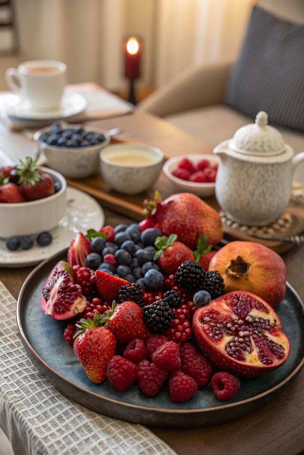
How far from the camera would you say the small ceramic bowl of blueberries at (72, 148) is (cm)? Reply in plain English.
Seen from the camera, the small ceramic bowl of blueberries at (72, 148) lies at a depth of 96.2 centimeters.
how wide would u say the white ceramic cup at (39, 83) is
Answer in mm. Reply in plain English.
The breadth of the white ceramic cup at (39, 83) is about 80 millimeters.
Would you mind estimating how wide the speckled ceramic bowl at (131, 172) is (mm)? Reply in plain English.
To grasp the speckled ceramic bowl at (131, 172), the gripper must open about 79 millimeters.
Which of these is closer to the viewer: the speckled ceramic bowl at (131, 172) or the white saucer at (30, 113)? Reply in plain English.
In this photo, of the speckled ceramic bowl at (131, 172) and the white saucer at (30, 113), the one closer to the camera is the speckled ceramic bowl.
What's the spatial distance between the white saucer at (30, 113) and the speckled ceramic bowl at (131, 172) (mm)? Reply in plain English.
As the crow flies, the white saucer at (30, 113) to the speckled ceramic bowl at (131, 172) is 316 millimeters.
